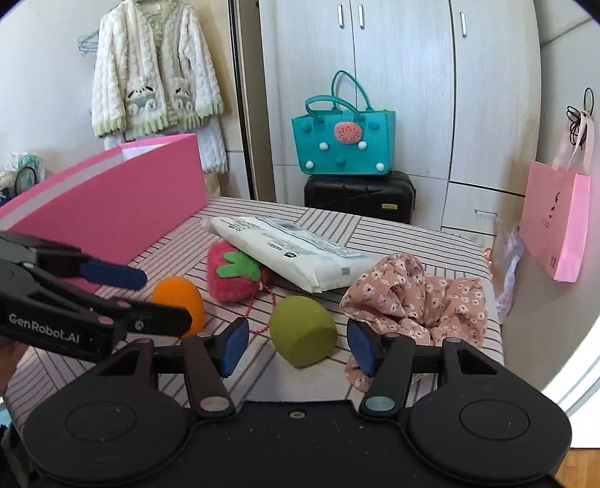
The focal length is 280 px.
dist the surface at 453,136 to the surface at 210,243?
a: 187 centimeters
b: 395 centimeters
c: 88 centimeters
c
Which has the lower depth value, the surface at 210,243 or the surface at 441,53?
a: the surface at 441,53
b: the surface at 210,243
b
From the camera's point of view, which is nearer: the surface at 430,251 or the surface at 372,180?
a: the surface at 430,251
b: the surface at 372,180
a
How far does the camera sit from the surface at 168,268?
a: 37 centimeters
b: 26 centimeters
b
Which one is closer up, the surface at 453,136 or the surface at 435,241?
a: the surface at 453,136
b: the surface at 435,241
b
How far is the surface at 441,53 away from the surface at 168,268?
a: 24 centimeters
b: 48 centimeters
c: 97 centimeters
c
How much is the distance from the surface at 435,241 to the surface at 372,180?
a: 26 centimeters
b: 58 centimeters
b
